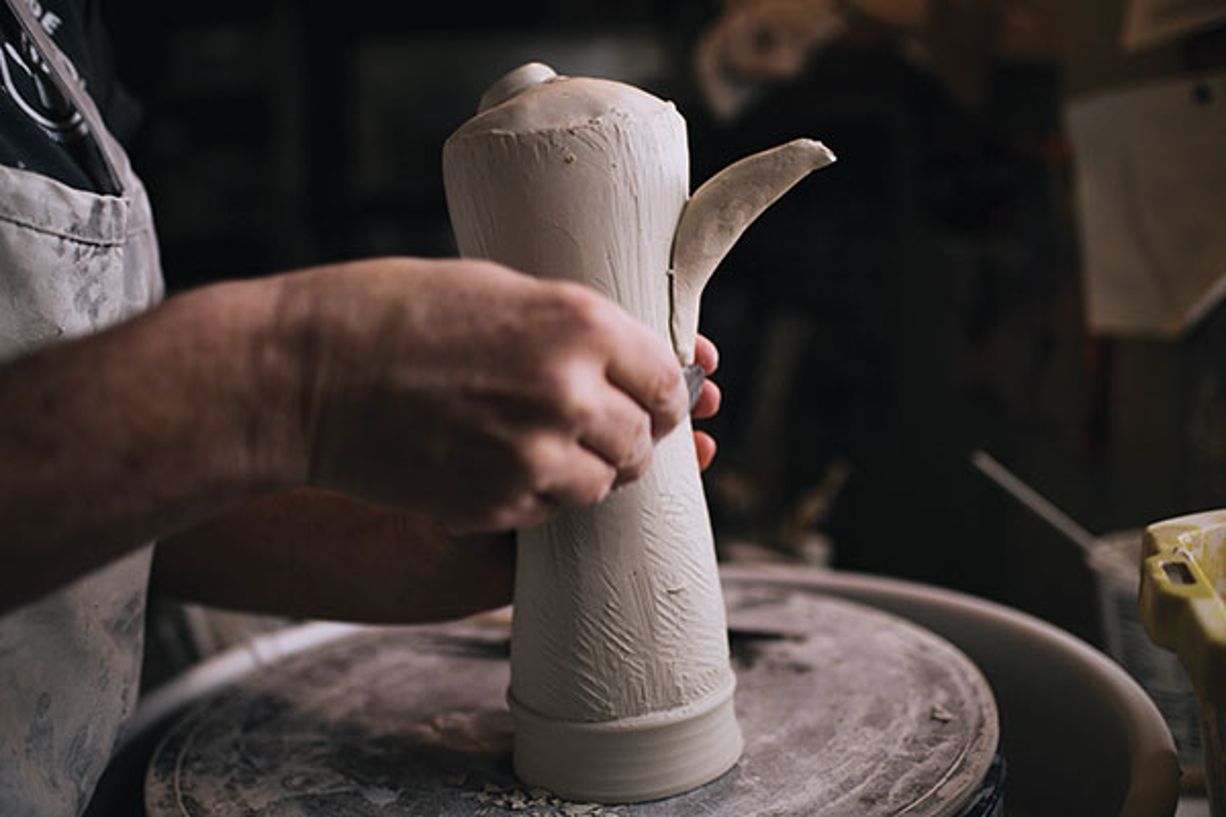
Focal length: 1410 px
Whats the length of the unfired clay vessel
Measure in metres. Answer in JSON. Answer: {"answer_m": 0.242}
Depth reading at the unfired clay vessel? Measure in metres. Answer in JSON. Answer: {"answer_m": 0.479}
